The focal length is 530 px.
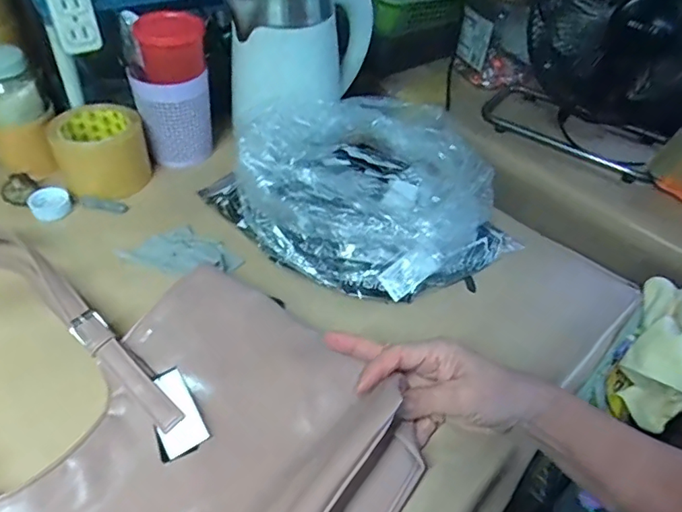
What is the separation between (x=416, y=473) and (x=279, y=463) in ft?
0.34

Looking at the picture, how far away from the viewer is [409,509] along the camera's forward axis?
0.41m

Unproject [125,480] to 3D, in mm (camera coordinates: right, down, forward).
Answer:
(-155, 162, 382)

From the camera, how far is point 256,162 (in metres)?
0.53

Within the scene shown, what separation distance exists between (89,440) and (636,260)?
710 mm

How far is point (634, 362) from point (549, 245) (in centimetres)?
16.6

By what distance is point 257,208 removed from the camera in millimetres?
547

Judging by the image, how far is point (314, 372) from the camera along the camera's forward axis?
434 millimetres

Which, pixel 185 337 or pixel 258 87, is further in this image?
pixel 258 87

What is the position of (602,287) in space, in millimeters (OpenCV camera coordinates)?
(292, 35, 593)

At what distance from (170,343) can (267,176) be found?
0.19 metres

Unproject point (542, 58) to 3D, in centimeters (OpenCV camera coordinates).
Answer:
(30.3, -29.6, 79.5)

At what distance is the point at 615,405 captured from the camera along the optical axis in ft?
1.88

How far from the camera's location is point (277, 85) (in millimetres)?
624

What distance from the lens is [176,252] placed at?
22.29 inches

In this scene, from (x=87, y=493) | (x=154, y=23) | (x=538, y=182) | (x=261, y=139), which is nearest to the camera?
(x=87, y=493)

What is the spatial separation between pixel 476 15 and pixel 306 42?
0.42 meters

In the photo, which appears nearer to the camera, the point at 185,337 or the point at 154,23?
the point at 185,337

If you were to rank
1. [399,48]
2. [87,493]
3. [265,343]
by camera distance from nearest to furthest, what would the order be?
1. [87,493]
2. [265,343]
3. [399,48]

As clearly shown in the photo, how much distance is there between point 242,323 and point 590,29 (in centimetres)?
62.0

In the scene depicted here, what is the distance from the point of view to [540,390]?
402 mm

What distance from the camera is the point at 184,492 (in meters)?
0.38
